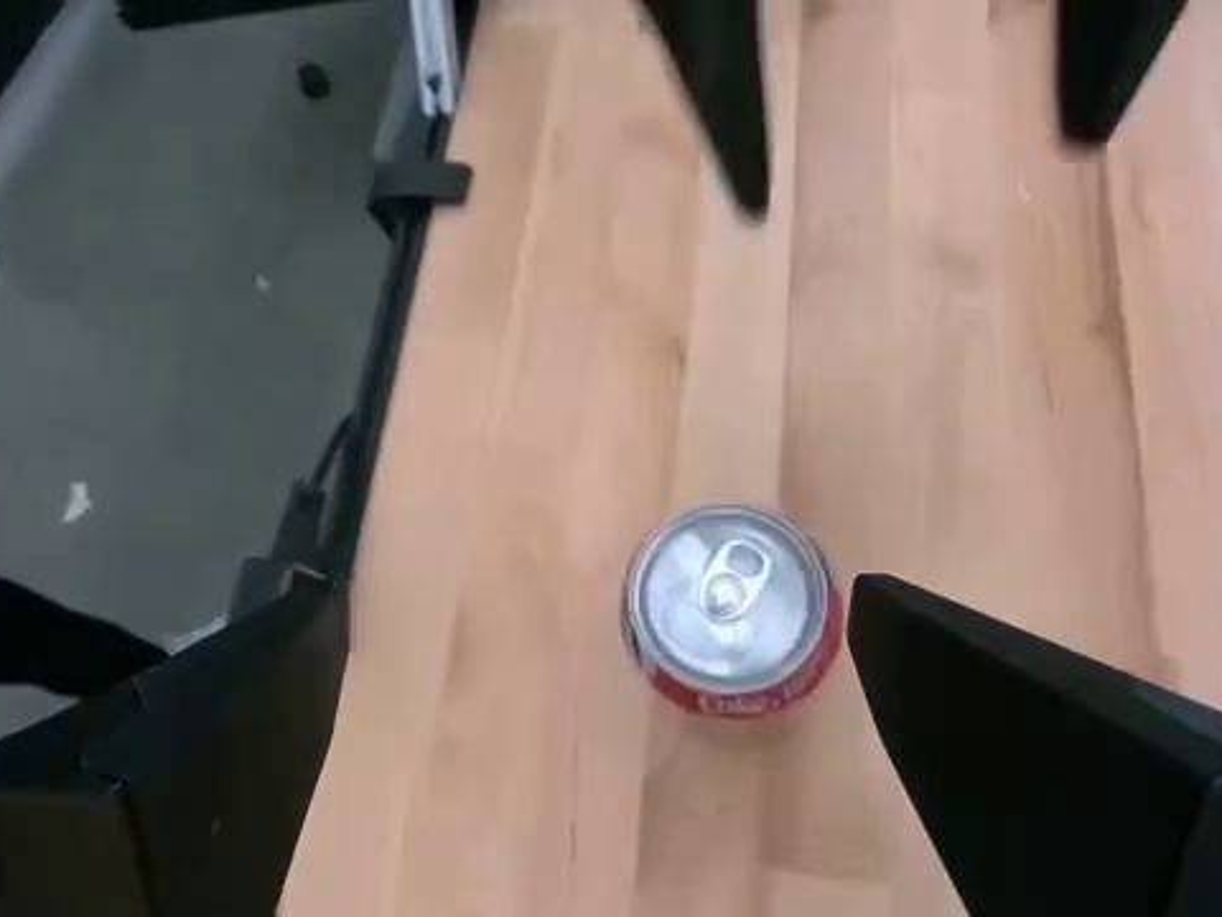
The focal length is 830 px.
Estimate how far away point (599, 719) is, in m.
0.346
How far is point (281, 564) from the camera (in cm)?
35.4
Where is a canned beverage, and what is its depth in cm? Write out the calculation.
Pixel: (731, 607)
Opposite edges: (733, 508), (733, 717)
Size in the image = 717 - 508 = 209 px
Physical size ≈ 5.8 cm
Distance from the camera = focal length * physical size / size in the image = 830 * 5.8 / 209 = 23.0 cm
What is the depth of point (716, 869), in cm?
31.4
